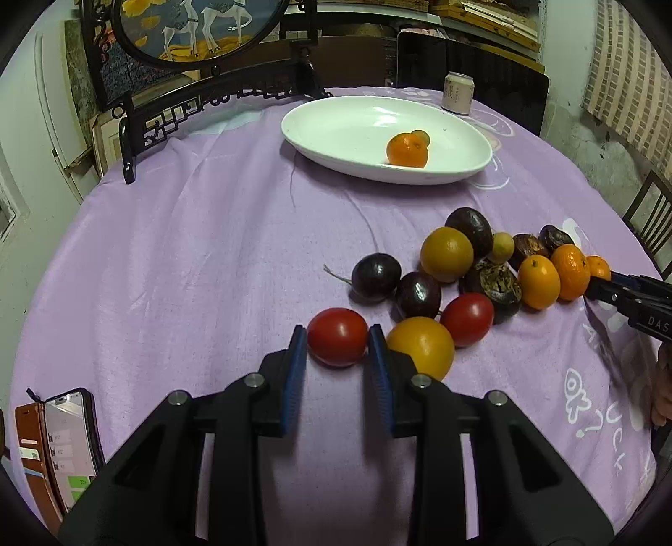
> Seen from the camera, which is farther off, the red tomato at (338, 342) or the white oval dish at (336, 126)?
In this photo, of the red tomato at (338, 342) and the white oval dish at (336, 126), the more distant one is the white oval dish.
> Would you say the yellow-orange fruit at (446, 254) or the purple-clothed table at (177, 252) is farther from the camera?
Depth comparison of the yellow-orange fruit at (446, 254) and the purple-clothed table at (177, 252): the farther is the purple-clothed table.
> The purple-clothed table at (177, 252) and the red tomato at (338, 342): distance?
Measured in 3D, the distance from the purple-clothed table at (177, 252) to the red tomato at (338, 342) is 0.154 m.
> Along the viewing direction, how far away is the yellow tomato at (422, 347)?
The z-distance from the camera to the yellow tomato at (422, 347) is 0.107 m.
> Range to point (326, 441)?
Along the camera's viewing axis, point (326, 441) is 0.105 m out.
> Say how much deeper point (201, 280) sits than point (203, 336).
The extra depth of point (201, 280) over point (203, 336) is 0.026 m.
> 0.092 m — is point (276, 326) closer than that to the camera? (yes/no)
No
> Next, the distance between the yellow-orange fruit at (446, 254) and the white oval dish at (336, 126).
A straight line from the yellow-orange fruit at (446, 254) to the white oval dish at (336, 126) would be 0.260 m long.
